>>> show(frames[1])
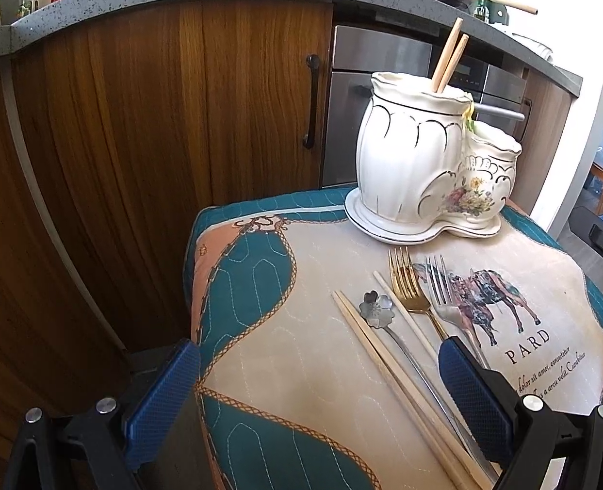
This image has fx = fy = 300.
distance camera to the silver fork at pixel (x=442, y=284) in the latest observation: 9.5 inches
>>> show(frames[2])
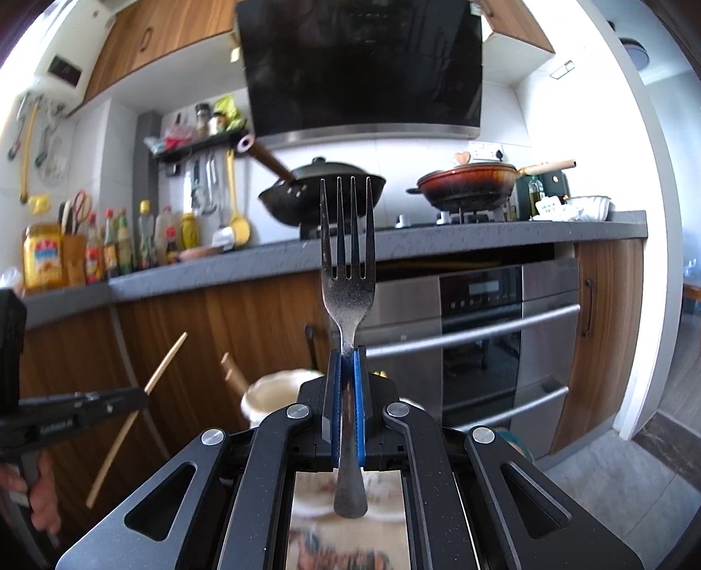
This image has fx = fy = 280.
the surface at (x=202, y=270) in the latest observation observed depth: 16.4 inches
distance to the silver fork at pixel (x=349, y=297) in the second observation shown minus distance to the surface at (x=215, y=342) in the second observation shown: -13.3 inches
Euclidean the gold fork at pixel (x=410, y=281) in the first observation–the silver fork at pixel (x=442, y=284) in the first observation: 1.2 inches
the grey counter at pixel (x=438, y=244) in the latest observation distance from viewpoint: 17.2 inches
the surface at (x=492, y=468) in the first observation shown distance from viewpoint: 4.6 inches
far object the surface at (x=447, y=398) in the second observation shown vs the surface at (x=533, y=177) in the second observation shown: the surface at (x=533, y=177) in the second observation shown
